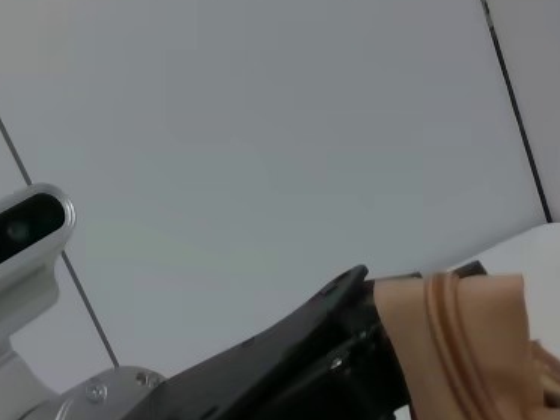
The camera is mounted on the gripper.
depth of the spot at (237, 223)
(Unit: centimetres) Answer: Around 76.8 centimetres.
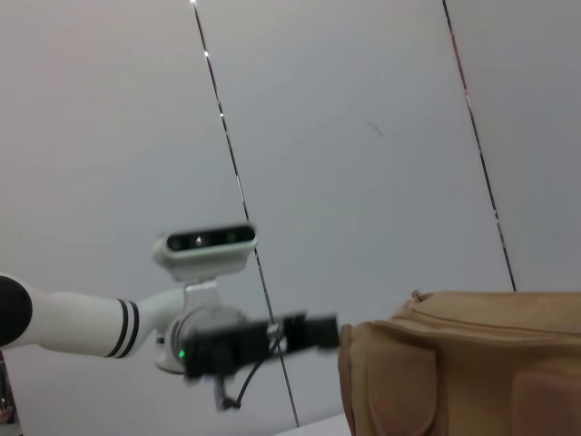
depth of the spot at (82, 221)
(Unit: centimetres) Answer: Around 82.1 centimetres.
